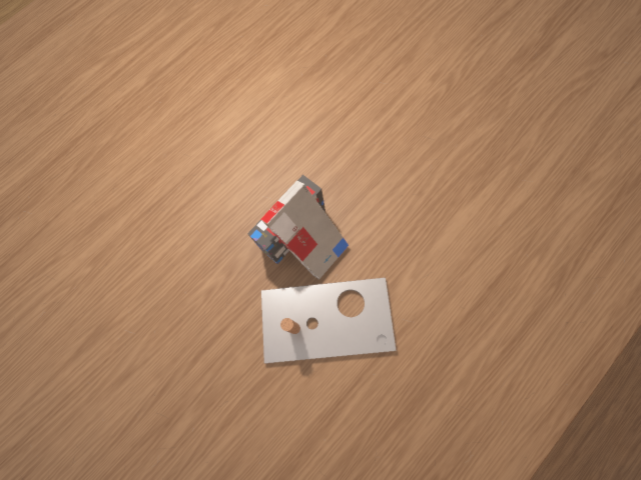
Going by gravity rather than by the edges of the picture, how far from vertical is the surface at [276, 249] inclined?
0 deg.

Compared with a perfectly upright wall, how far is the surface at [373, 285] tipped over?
90 deg.

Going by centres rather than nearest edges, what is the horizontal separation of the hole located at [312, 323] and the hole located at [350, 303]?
5.6 centimeters.

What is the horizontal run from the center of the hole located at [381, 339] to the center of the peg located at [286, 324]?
11.0 centimeters.

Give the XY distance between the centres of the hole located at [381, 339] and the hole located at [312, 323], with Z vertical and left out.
8.9 centimeters.

